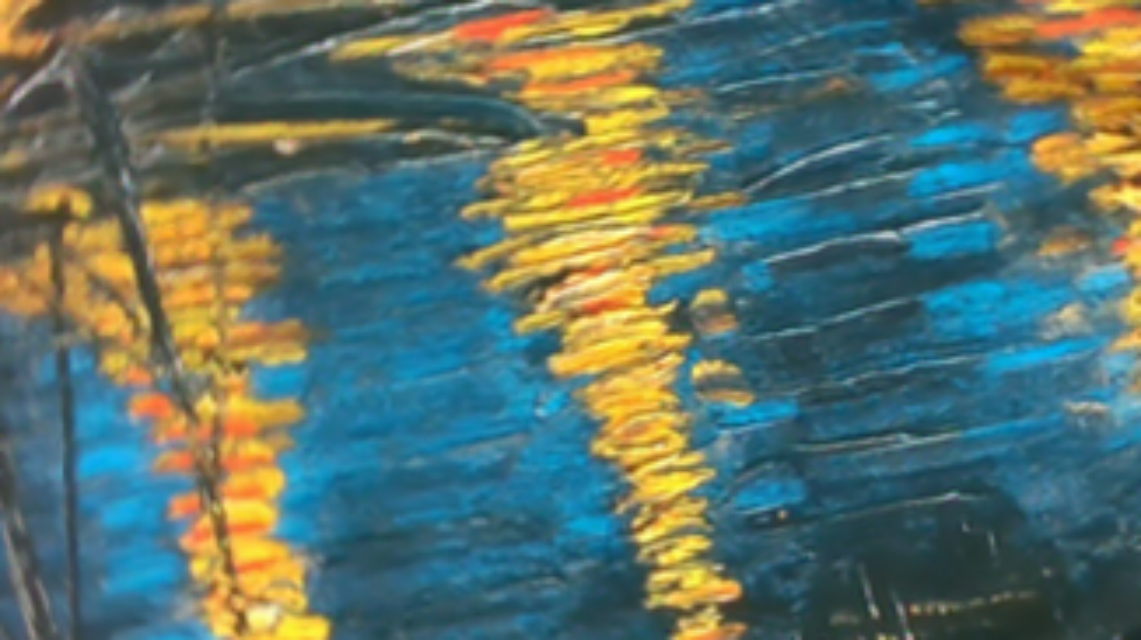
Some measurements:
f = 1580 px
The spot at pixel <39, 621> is 0.0 cm above the tabletop.
